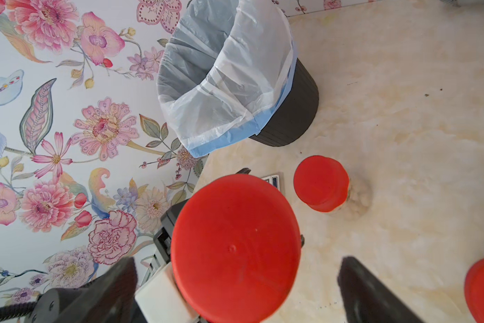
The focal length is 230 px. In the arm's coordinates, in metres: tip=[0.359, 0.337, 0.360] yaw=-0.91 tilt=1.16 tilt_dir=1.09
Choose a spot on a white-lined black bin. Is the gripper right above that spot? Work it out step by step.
White-lined black bin: at (293, 111)
Spot straight below the gripper: (417, 286)
Error right in the picture ≈ -0.099 m
Error up in the picture ≈ 0.271 m
Picture right, in the arm's axes = (cos(yaw), sin(yaw)) = (cos(-0.91), sin(-0.91)) = (0.614, -0.790)
Picture up, in the arm's axes = (-sin(yaw), cos(yaw)) = (0.790, 0.614)
Move = error right × picture right + error up × picture up = -0.099 × (0.614, -0.790) + 0.271 × (0.790, 0.614) = (0.153, 0.245) m
Goal = tip + move = (0.359, 0.337) + (0.153, 0.245) = (0.512, 0.582) m
Distance to move = √(0.153² + 0.245²) = 0.289 m
Lined up (within 0.02 m)? 0.289 ≥ 0.02, so no
